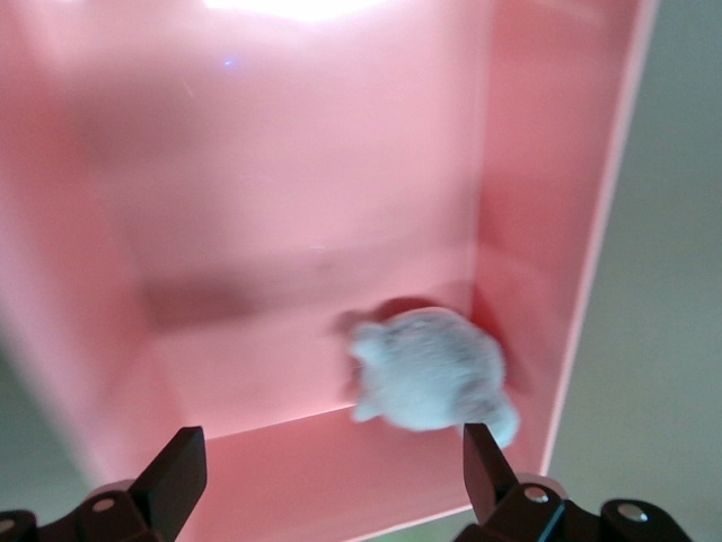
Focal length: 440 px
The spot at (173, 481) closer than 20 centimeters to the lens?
yes
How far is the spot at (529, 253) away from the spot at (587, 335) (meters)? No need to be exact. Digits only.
0.18
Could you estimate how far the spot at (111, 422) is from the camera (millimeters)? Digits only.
212
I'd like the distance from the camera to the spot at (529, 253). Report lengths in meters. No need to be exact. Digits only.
0.25
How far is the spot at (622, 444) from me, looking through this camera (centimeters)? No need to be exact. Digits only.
48
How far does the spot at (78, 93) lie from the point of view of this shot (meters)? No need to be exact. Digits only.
0.20
